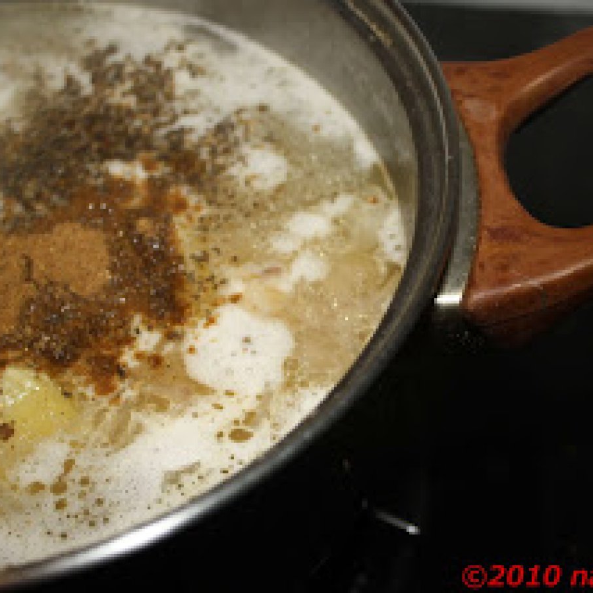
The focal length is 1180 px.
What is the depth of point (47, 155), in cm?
40.6
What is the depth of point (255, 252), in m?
0.38
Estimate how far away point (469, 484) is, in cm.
43.1
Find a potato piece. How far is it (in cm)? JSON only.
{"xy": [33, 404], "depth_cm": 34.5}
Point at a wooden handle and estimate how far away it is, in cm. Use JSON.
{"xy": [537, 248], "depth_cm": 32.5}
